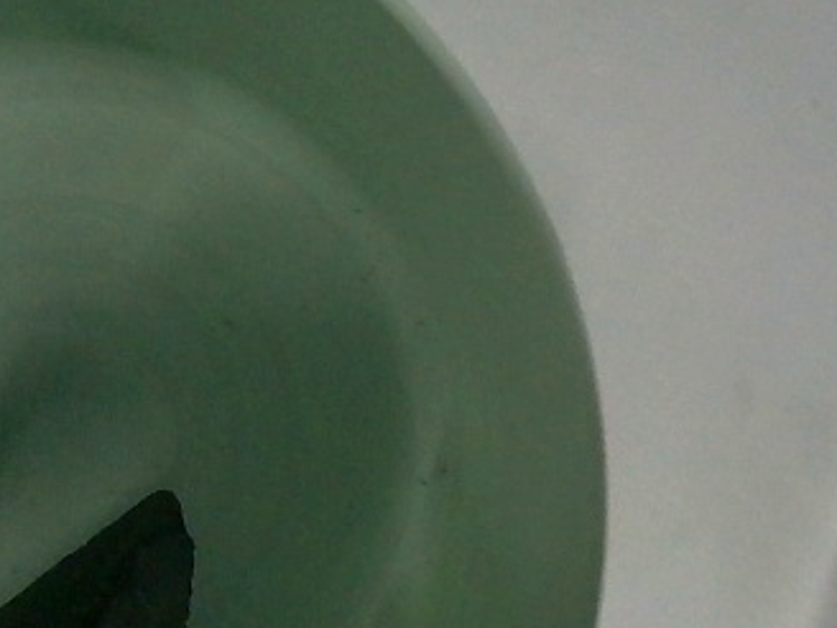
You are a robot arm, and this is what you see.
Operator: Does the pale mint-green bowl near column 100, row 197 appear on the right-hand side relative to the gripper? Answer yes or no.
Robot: No.
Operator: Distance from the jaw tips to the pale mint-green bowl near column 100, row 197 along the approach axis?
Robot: 3.5 cm.
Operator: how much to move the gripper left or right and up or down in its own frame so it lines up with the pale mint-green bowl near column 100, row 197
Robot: Left: 5.9 cm and up: 2.1 cm.
